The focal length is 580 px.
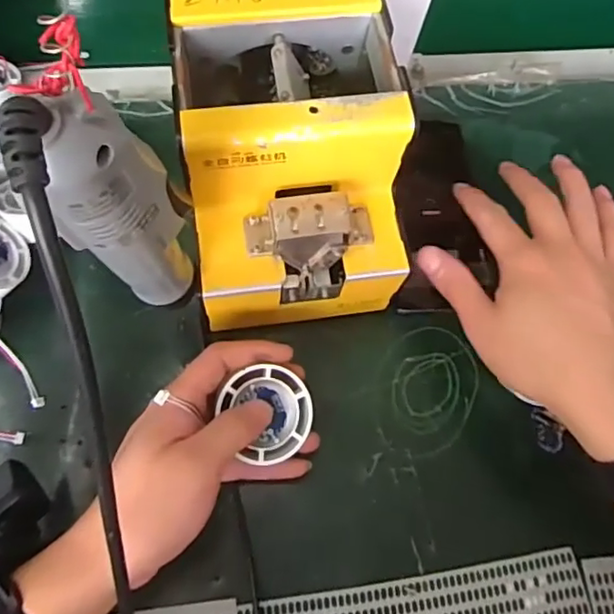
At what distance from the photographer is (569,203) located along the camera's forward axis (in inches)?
14.22

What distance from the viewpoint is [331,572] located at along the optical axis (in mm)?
362

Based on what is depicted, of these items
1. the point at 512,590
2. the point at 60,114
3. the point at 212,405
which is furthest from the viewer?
the point at 512,590

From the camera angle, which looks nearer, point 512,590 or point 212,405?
point 212,405

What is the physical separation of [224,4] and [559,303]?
0.825 feet

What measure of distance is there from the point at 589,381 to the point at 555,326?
0.104ft

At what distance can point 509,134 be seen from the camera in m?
0.471

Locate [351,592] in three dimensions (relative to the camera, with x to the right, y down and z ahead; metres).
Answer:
(0.025, 0.159, 0.360)

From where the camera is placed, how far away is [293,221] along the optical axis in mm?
319

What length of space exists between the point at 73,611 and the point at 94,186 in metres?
0.221

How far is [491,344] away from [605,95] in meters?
0.282

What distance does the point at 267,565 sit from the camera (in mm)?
359

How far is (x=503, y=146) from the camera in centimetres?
46.7

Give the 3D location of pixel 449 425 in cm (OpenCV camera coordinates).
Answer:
(9.1, 7.3, 39.4)

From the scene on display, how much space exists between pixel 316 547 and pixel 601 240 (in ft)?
0.825

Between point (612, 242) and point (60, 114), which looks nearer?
point (60, 114)

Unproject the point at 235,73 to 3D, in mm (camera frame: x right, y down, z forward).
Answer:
(-46, -151, 354)

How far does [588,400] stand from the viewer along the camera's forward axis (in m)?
0.318

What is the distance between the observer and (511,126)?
1.553ft

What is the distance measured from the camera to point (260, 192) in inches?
13.23

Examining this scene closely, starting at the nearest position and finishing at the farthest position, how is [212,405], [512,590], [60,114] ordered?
[60,114], [212,405], [512,590]

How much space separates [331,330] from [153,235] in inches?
7.84
